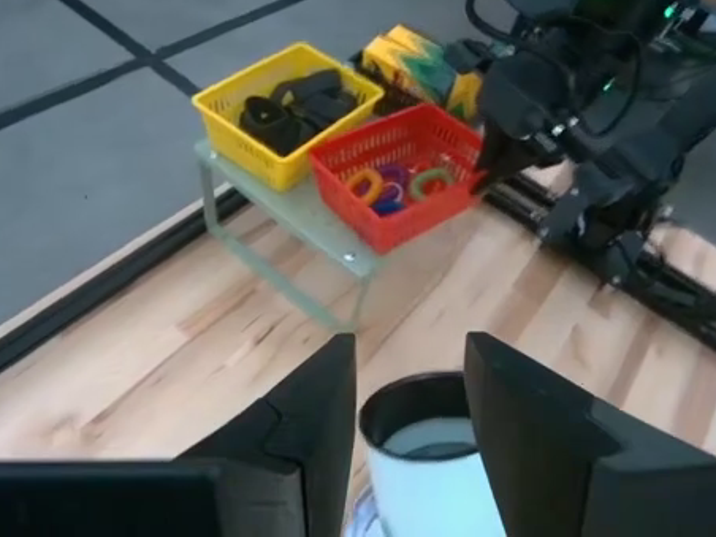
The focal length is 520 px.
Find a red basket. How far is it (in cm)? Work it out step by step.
Position in the image: (420, 140)
Edges: (377, 121), (430, 228)
Apparent size = sqrt((430 - 377)**2 + (228 - 121)**2) = 119 px
Physical size ~ 11.4 cm
Depth = focal length * physical size / apparent size = 520 * 11.4 / 119 = 49.8 cm
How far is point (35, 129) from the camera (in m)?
1.808
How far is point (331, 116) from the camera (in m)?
0.500
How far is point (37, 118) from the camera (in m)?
1.841
